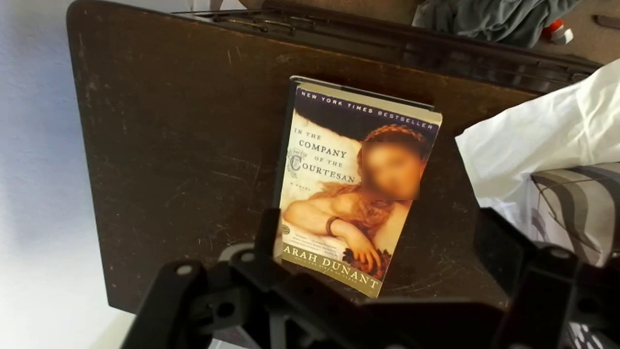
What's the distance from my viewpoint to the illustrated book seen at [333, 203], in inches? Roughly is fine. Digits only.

15

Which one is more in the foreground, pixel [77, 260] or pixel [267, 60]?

pixel [267, 60]

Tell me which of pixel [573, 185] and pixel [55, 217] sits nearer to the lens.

pixel [573, 185]

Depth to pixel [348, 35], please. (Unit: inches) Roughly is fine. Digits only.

36

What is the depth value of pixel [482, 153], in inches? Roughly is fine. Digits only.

14

